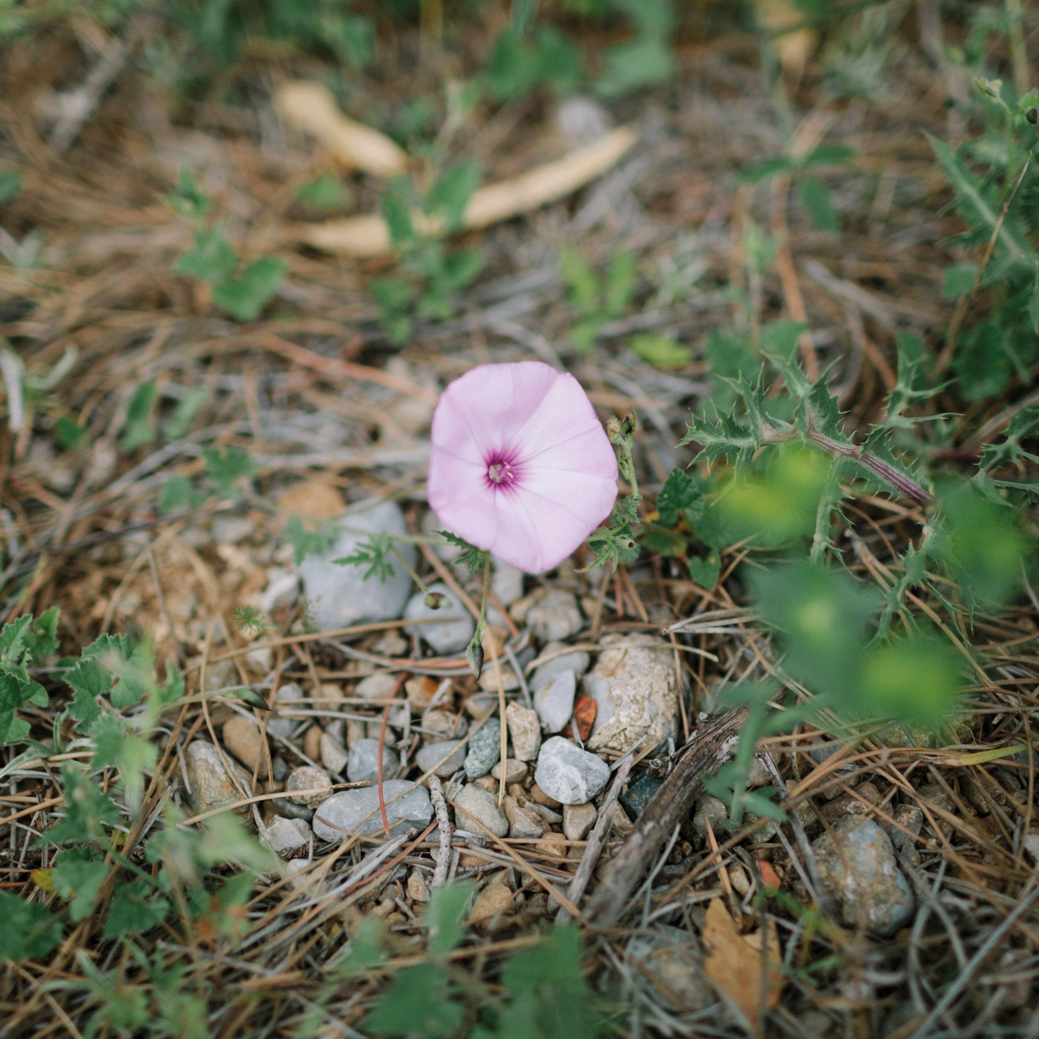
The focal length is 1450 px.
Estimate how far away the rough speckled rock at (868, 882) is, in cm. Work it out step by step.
Opposite edges: (840, 818), (888, 935)
Actual size ≈ 2.6 cm
Apparent size = sqrt((888 - 840)^2 + (935 - 818)^2) = 126 px
Depth = focal length * actual size / apparent size = 1450 * 2.6 / 126 = 29.9 cm
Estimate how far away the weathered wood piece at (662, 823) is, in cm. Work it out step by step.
Opposite edges: (736, 710), (588, 923)
Actual size ≈ 5.3 cm
Apparent size = sqrt((736 - 588)^2 + (923 - 710)^2) = 259 px
Depth = focal length * actual size / apparent size = 1450 * 5.3 / 259 = 29.7 cm
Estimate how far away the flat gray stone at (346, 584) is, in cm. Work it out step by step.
Opposite edges: (369, 507), (369, 622)
Actual size ≈ 2.7 cm
Apparent size = 622 - 507 = 115 px
Depth = focal length * actual size / apparent size = 1450 * 2.7 / 115 = 34.0 cm
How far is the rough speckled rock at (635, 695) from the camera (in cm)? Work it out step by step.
Opposite edges: (616, 634), (616, 757)
Actual size ≈ 2.7 cm
Apparent size = 757 - 634 = 123 px
Depth = focal length * actual size / apparent size = 1450 * 2.7 / 123 = 31.8 cm
